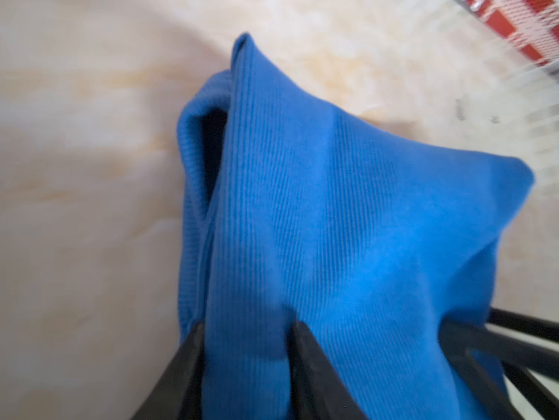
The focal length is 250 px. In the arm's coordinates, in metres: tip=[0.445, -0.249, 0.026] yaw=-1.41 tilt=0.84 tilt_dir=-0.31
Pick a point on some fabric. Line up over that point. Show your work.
Fabric: pixel (344, 223)
Spot straight below the gripper: (245, 339)
Error right in the image ≈ 0.039 m
Error up in the image ≈ 0.041 m
Image right, in the arm's axes = (cos(yaw), sin(yaw)) = (cos(-1.41), sin(-1.41)) = (0.160, -0.987)
Image up, in the arm's axes = (-sin(yaw), cos(yaw)) = (0.987, 0.160)
Move = error right · image right + error up · image up = 0.039 · (0.160, -0.987) + 0.041 · (0.987, 0.160) = (0.047, -0.032) m
New position = tip + move = (0.445, -0.249) + (0.047, -0.032) = (0.492, -0.281) m
Distance to move = √(0.047² + (-0.032)²) = 0.057 m
Lined up before moving (within 0.02 m)? 0.057 ≥ 0.02, so no
